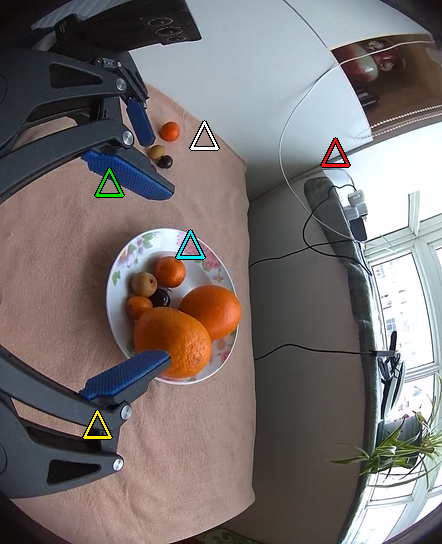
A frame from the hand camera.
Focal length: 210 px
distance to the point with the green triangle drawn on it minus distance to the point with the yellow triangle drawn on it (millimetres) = 172
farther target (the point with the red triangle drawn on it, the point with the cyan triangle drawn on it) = point with the red triangle drawn on it
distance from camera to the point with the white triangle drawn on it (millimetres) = 435
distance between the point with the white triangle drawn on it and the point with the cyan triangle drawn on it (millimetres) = 347
